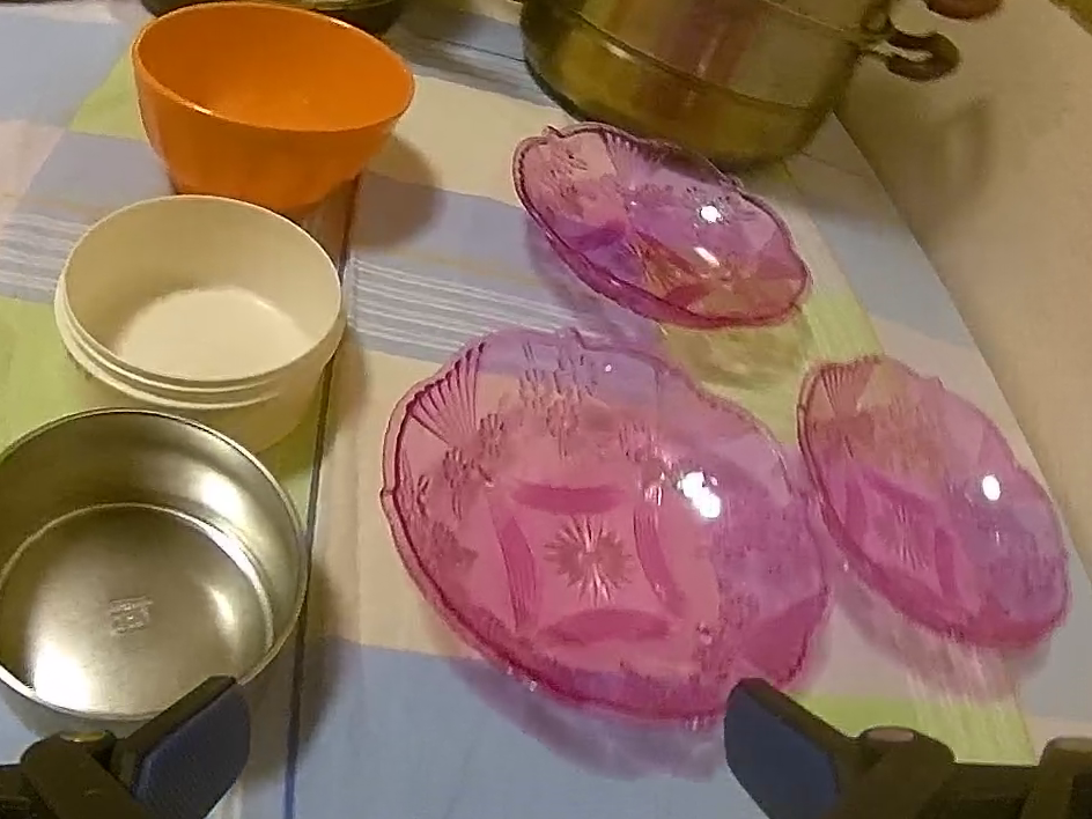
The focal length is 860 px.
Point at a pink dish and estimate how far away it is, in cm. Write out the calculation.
Position in the image: (600, 523)
Edge pixels: (395, 412), (812, 635)
Size in pixels = sqrt((812 - 395)**2 + (635 - 412)**2) = 473 px
Physical size ~ 17.8 cm
Distance from the camera = focal length * physical size / size in pixels = 860 * 17.8 / 473 = 32.4 cm
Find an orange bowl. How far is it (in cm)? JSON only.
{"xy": [221, 126], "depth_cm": 35.3}
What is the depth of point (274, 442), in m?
0.341
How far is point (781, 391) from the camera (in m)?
0.458
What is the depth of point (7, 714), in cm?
24.1
